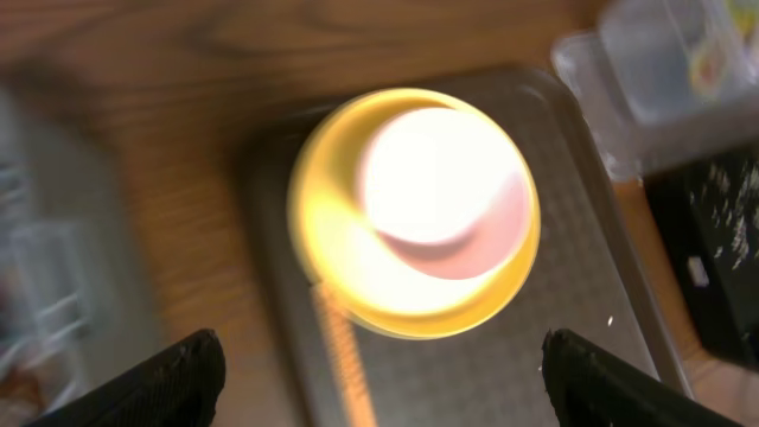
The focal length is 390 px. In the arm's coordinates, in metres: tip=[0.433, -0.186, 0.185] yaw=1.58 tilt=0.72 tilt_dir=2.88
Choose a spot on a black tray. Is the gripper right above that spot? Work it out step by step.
Black tray: at (463, 380)
Spot straight below the gripper: (320, 320)
Offset right in the image ≈ 0.108 m
Offset up in the image ≈ -0.044 m
Image right, in the arm's axes = (cos(yaw), sin(yaw)) = (cos(1.58), sin(1.58)) = (-0.009, 1.000)
Image up, in the arm's axes = (-sin(yaw), cos(yaw)) = (-1.000, -0.009)
Move = offset right · image right + offset up · image up = 0.108 · (-0.009, 1.000) + (-0.044) · (-1.000, -0.009) = (0.043, 0.108) m
Goal = tip + move = (0.433, -0.186) + (0.043, 0.108) = (0.476, -0.078) m
Distance to move = √(0.043² + 0.108²) = 0.116 m
Lined up (within 0.02 m)? 0.116 ≥ 0.02, so no
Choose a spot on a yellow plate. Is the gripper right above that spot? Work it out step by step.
Yellow plate: at (409, 304)
Spot straight below the gripper: (320, 320)
Offset right in the image ≈ 0.063 m
Offset up in the image ≈ 0.011 m
Image right, in the arm's axes = (cos(yaw), sin(yaw)) = (cos(1.58), sin(1.58)) = (-0.009, 1.000)
Image up, in the arm's axes = (-sin(yaw), cos(yaw)) = (-1.000, -0.009)
Move = offset right · image right + offset up · image up = 0.063 · (-0.009, 1.000) + 0.011 · (-1.000, -0.009) = (-0.012, 0.063) m
Goal = tip + move = (0.433, -0.186) + (-0.012, 0.063) = (0.421, -0.123) m
Distance to move = √((-0.012)² + 0.063²) = 0.064 m
Lined up (within 0.02 m)? 0.064 ≥ 0.02, so no
